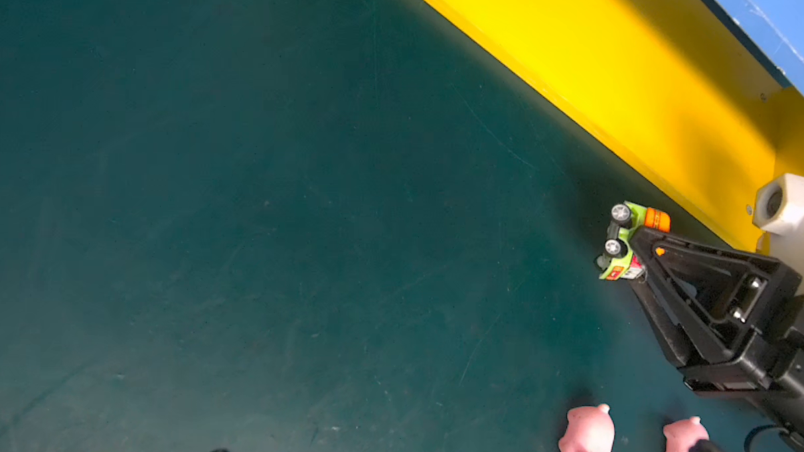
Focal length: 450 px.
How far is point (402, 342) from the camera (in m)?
0.258
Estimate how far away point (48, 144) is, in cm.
19.9
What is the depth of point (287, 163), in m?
0.245
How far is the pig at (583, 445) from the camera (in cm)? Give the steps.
True size ≈ 3.4 cm
Endpoints: (559, 449), (612, 442)
Size in the image = √((612 − 559)² + (449 − 442)²) = 53 px
Depth = focal length × true size ÷ size in the image = 450 × 3.4 ÷ 53 = 28.9 cm
